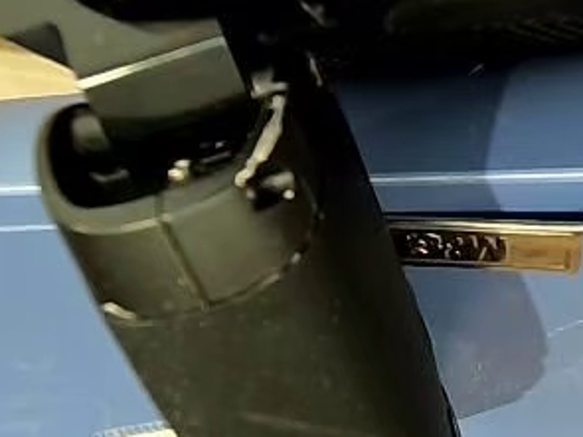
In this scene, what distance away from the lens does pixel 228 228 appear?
0.186ft

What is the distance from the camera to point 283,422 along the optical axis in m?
0.067

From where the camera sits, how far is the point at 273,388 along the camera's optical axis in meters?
0.065

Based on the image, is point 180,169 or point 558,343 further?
point 558,343

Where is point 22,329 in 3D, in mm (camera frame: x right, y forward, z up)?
(-43, 108, -18)

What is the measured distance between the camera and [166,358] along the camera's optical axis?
6.5 centimetres

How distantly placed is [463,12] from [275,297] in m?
0.036

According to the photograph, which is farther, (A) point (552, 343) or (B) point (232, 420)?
(A) point (552, 343)

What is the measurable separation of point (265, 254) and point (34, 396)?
0.078m

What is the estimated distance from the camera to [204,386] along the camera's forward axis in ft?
0.216

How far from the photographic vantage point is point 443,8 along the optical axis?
61 mm

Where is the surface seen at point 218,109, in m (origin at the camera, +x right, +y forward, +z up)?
(-0.007, 0.063, 0.011)

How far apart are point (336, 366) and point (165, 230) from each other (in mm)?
23

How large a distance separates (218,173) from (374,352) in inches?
1.02

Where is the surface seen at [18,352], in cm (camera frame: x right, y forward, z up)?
(-4.4, 11.1, -2.3)

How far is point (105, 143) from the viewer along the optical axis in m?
0.069

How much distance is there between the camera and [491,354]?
0.332ft

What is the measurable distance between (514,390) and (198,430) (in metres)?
0.064

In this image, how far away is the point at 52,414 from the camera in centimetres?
11.9

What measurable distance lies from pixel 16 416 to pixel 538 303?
0.314 ft
